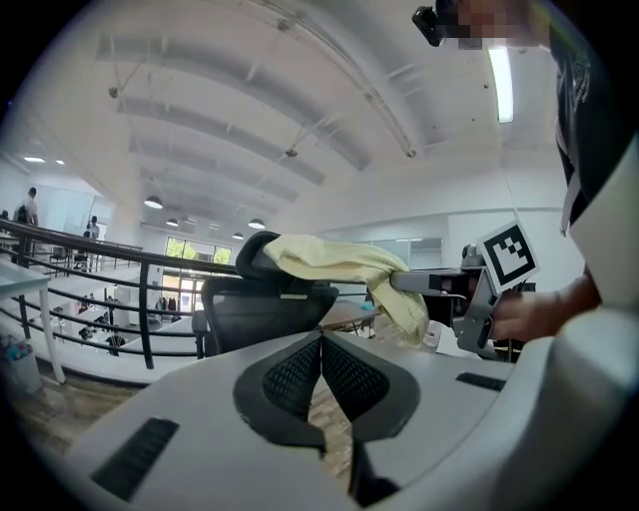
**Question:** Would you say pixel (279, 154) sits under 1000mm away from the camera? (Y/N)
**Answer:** N

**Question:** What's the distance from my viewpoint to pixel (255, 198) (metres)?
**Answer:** around 4.821m

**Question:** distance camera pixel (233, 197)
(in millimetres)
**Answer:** around 4668mm

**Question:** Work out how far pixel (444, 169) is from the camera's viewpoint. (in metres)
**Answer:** around 1.961m

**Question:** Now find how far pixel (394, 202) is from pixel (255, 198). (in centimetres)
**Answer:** around 439.7cm

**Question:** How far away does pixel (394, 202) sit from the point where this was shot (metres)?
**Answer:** around 2.640m

